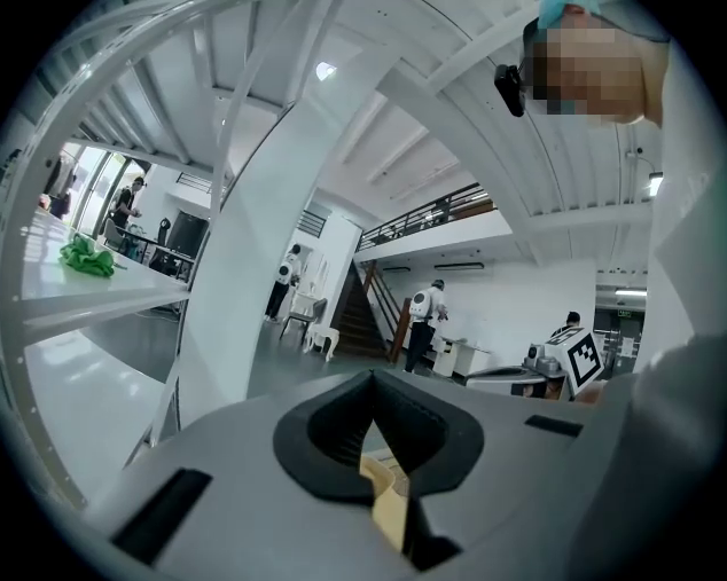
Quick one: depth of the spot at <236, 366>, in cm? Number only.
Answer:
42.8
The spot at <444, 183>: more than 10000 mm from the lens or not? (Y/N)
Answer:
N.
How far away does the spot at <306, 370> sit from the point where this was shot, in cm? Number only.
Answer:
191.9
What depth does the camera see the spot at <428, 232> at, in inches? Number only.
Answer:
134.4
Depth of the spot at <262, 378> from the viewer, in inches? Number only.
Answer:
56.7
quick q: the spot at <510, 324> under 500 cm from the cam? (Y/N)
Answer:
Y.
